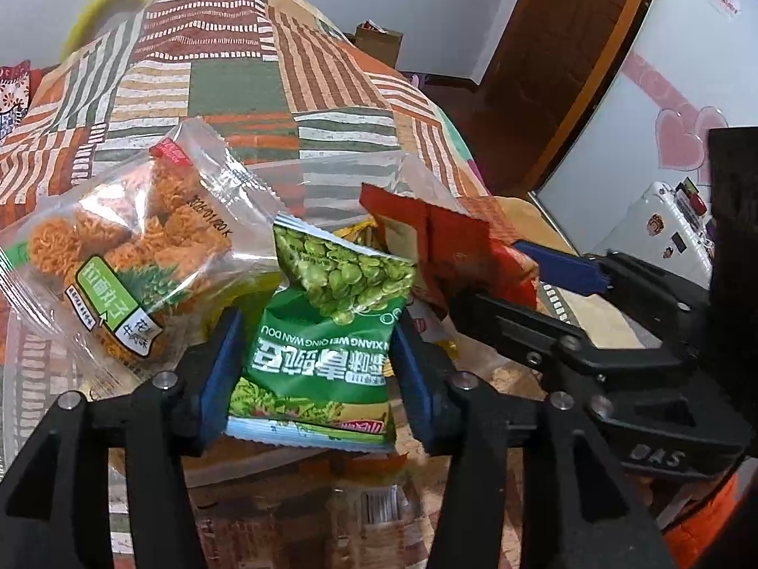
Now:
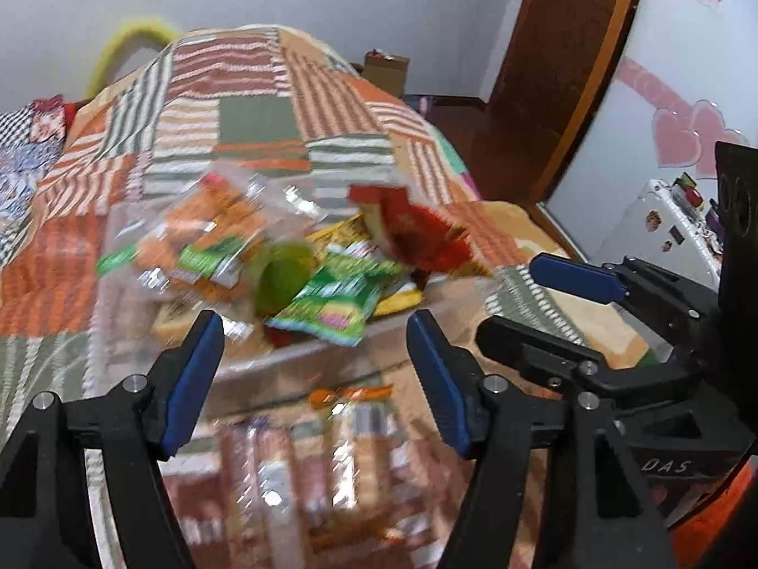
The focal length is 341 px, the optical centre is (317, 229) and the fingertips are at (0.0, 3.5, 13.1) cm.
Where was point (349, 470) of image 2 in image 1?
[356, 566]
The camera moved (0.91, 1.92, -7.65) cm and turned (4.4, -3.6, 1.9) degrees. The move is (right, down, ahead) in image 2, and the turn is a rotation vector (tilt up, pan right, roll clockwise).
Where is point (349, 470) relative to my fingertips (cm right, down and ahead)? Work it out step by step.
In image 1: (356, 566)
Lens distortion: too large to triangulate
Depth ≈ 15.9 cm
Right of the camera ≈ 1.8 cm
Down from the camera ≈ 13.8 cm
From the fingertips = (right, down, depth) - fingertips = (1.8, 13.8, 15.9) - (0.0, 3.5, 13.1) = (1.8, 10.3, 2.8) cm
Is that point where the fingertips would close? no
